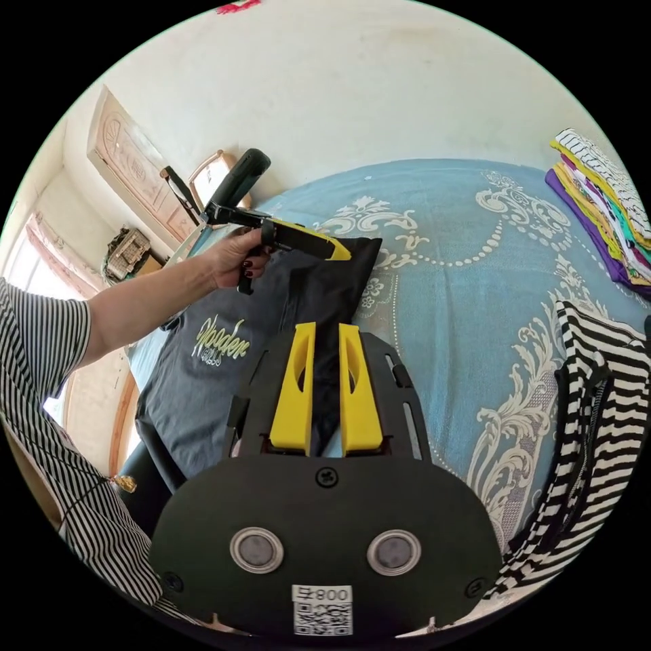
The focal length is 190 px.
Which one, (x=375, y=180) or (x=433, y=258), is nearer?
(x=433, y=258)

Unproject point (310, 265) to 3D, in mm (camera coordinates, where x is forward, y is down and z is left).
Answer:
(349, -128, 31)

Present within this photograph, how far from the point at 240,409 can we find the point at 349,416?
0.043 metres

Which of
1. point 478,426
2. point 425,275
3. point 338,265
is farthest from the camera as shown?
point 338,265

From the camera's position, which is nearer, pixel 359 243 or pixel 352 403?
pixel 352 403

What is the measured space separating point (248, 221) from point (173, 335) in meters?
0.515

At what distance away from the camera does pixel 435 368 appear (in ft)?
0.610

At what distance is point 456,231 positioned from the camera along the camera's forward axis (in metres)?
0.262

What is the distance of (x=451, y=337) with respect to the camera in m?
0.193

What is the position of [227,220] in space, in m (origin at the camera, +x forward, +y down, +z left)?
(0.213, -0.154, 0.137)

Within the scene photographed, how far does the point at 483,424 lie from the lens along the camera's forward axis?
136mm

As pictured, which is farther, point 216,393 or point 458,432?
point 216,393

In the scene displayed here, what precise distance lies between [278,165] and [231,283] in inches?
31.17

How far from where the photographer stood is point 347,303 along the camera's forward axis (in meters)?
0.264

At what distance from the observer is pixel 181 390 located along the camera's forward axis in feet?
1.130

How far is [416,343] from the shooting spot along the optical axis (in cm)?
20.9

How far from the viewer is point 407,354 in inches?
8.15

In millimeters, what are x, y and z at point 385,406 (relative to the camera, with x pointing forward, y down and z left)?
(71, 30, -23)

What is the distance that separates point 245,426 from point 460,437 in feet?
0.627

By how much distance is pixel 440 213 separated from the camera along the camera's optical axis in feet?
0.981

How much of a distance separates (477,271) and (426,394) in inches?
7.55

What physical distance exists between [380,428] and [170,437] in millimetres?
455

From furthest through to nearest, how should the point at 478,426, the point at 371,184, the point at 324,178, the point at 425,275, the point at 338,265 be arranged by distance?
1. the point at 324,178
2. the point at 371,184
3. the point at 338,265
4. the point at 425,275
5. the point at 478,426
